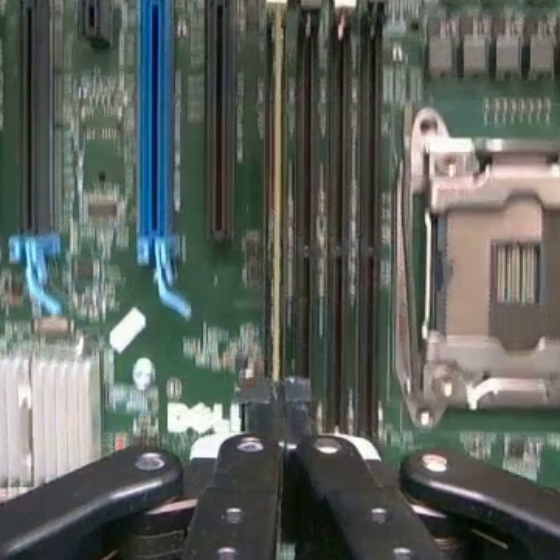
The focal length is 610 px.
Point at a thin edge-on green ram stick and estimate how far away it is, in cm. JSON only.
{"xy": [275, 174], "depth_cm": 19.7}
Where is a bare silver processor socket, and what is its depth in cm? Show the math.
Position in the image: (514, 267)
Endpoints: (518, 140), (518, 407)
Apparent size = 407 - 140 = 267 px
Physical size ≈ 8.5 cm
Distance = focal length × physical size / apparent size = 610 × 8.5 / 267 = 19.4 cm
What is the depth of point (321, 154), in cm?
19.8
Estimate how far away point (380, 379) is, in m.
0.199
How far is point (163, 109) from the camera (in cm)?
19.4
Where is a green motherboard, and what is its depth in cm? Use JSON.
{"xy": [96, 126], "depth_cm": 20.5}
